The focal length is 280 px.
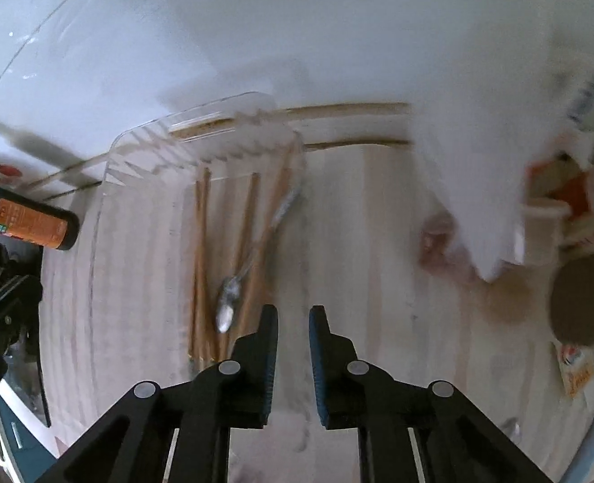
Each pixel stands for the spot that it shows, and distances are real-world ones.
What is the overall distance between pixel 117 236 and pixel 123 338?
0.423 feet

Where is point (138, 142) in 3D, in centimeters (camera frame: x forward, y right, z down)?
(24.8, -16.7, -10.5)

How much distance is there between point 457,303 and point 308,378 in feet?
0.48

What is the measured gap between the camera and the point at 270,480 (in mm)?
208

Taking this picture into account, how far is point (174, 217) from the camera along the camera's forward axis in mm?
286

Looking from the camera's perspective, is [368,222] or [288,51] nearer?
[288,51]

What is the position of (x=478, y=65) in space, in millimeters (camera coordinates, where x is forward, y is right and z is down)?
(112, 106, -102)

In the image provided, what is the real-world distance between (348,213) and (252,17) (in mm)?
179

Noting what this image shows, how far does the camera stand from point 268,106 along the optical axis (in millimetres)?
223

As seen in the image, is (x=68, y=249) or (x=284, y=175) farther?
(x=68, y=249)

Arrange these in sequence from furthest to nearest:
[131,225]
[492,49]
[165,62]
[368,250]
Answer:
[131,225] > [368,250] > [165,62] > [492,49]

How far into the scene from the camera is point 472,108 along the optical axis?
0.12 m

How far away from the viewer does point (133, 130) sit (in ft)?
0.76

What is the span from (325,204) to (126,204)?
25.3cm

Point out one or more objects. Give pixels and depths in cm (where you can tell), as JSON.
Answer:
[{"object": "spoon", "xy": [231, 298], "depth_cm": 24.8}, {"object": "clear tray", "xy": [137, 148]}]

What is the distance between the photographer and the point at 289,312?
0.790ft

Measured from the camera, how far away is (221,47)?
0.524 ft

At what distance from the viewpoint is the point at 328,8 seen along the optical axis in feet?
0.42
